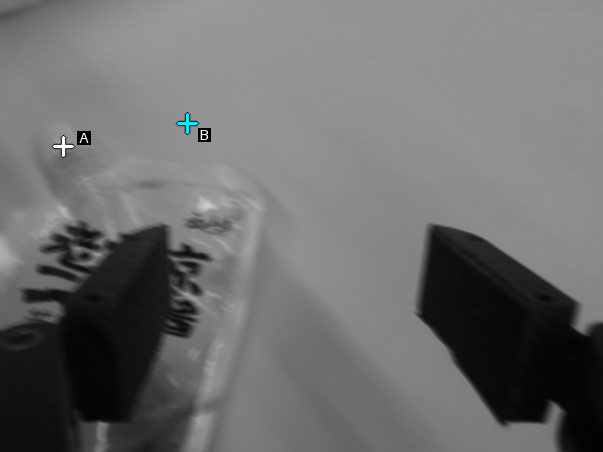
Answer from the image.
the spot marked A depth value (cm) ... 16
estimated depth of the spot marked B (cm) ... 18
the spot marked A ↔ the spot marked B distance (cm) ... 5
